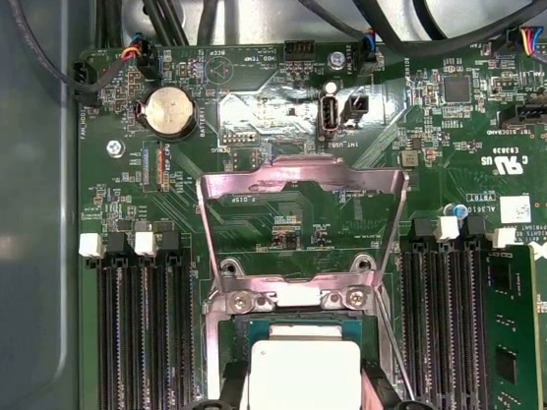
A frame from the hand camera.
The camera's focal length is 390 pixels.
The range from the camera to the point at (408, 53) is 15.6 centimeters.
Depth-wise, of the point at (359, 185) and the point at (538, 187), the nearer is the point at (359, 185).
The photo places the point at (488, 350) at a depth of 15.2 centimeters.
Between the point at (477, 6) and the point at (408, 316), the one that lies farther from the camera is the point at (477, 6).
From where the picture was taken, the point at (14, 249) is about 12.8 centimeters away.
Straight-line distance, the point at (477, 6) to the point at (408, 316): 14.8 centimeters.
Going straight from the point at (408, 53) to the point at (488, 350) covers 12.3 centimeters.
